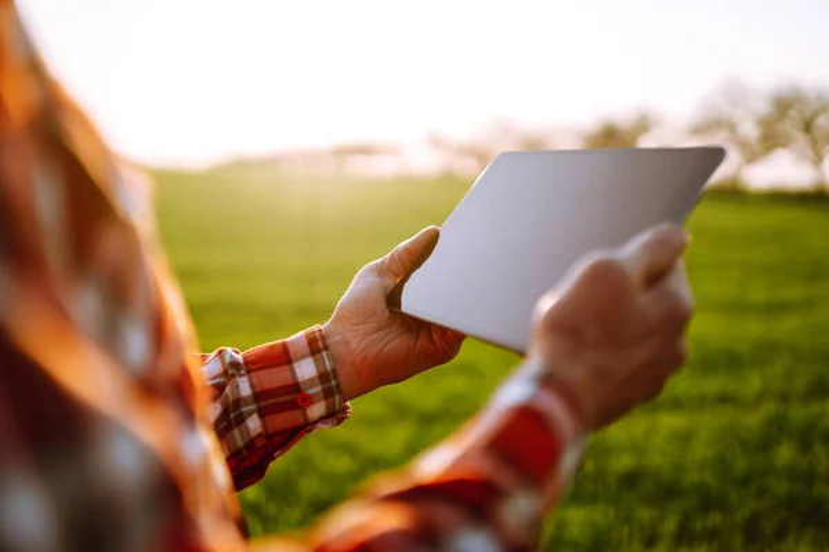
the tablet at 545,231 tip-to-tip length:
25.9 centimeters
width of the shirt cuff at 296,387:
6.9 centimeters
